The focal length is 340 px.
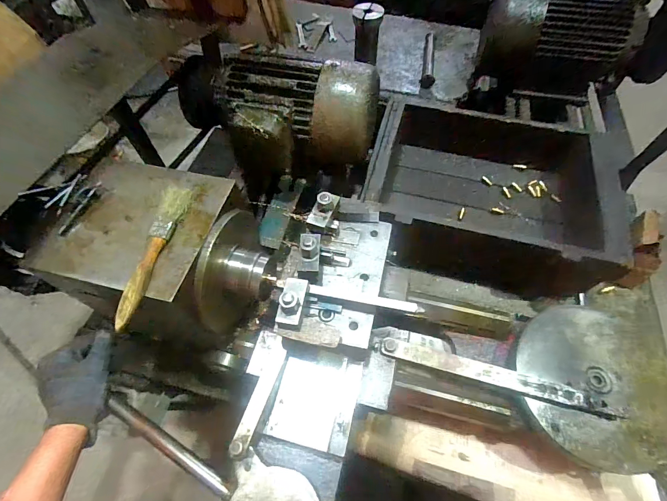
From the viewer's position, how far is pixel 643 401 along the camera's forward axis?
1.317ft

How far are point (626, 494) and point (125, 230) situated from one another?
0.684 metres

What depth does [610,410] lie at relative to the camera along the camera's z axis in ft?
1.293

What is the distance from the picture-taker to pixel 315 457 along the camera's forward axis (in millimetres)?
377

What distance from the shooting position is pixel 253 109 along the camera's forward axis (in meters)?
0.543

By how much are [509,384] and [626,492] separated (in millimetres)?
230

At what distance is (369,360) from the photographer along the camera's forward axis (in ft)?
1.410

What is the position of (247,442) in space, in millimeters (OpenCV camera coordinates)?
(-92, 204, 361)

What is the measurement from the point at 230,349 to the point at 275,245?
18.7 centimetres

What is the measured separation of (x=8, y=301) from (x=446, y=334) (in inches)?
62.72

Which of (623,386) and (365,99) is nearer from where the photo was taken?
(623,386)

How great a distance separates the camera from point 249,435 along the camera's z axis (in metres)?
0.365

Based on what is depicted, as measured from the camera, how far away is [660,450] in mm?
378

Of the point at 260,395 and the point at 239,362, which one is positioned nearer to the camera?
the point at 260,395

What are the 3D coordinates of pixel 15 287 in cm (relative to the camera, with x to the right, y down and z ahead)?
(-40.2, 4.6, 43.0)

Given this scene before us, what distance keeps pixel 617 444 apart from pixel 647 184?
173.0 centimetres

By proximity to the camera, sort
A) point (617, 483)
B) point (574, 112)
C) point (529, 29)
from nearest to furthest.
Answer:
point (617, 483)
point (529, 29)
point (574, 112)

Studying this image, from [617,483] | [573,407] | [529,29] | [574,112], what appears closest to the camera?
[573,407]

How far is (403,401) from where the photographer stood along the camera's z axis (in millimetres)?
496

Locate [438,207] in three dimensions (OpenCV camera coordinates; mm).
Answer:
(212, -86, 686)

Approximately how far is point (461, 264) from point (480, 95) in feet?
1.816

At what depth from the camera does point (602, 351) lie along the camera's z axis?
426 millimetres

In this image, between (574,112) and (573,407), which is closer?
(573,407)
